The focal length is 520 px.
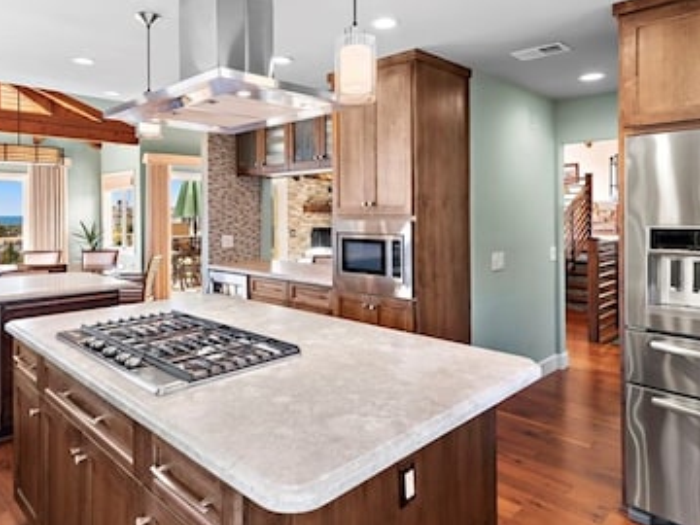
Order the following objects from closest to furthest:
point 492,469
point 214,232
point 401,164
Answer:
point 492,469, point 401,164, point 214,232

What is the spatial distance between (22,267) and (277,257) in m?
3.06

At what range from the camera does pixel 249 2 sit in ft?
6.40

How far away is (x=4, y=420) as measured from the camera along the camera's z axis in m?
3.21

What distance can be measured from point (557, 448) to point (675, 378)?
1.15 metres

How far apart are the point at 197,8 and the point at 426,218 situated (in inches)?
78.6

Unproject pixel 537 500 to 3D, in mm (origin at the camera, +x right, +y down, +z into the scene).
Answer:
(917, 1164, 2820)

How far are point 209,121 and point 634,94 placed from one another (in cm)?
197

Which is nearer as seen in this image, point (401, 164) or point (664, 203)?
point (664, 203)

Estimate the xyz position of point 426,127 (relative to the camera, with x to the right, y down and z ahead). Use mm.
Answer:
(495, -903, 3425)

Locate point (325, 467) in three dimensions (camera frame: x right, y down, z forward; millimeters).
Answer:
(-54, 404, 1096)

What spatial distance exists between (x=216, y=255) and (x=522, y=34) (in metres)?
3.49

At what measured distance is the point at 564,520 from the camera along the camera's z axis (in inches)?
105

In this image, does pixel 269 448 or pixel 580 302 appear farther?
pixel 580 302

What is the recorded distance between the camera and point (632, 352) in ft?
8.41

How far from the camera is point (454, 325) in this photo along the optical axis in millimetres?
3751

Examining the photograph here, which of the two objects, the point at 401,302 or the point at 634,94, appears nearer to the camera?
the point at 634,94

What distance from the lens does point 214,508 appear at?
1189 millimetres

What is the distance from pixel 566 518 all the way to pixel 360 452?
1.96 m

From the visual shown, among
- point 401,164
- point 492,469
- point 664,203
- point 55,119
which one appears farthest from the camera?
point 55,119

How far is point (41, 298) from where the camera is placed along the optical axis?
10.5ft

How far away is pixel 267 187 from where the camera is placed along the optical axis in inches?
222

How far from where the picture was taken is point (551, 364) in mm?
4893
